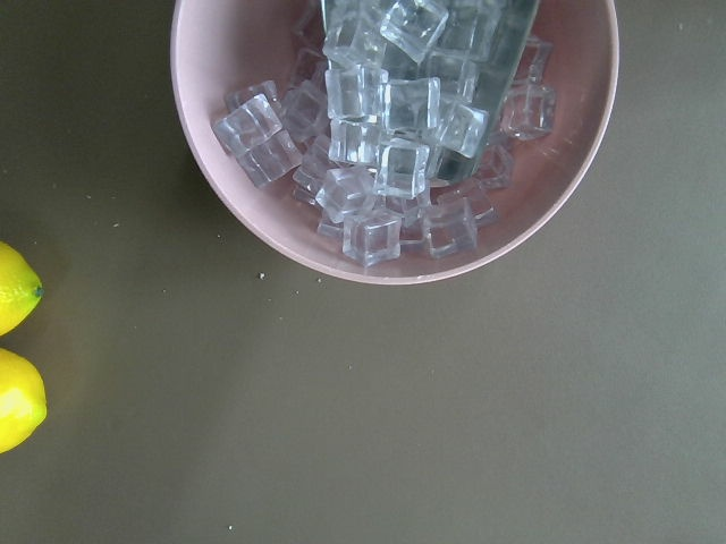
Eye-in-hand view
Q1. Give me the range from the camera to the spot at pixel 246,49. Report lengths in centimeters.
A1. about 28.1 cm

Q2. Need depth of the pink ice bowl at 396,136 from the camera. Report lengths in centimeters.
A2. about 24.8 cm

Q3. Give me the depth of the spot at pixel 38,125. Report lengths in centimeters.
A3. about 33.2 cm

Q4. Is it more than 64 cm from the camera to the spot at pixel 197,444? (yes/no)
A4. no

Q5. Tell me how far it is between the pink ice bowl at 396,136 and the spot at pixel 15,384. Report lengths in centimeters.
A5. about 26.3 cm

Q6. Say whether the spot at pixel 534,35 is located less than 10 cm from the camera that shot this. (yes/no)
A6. no

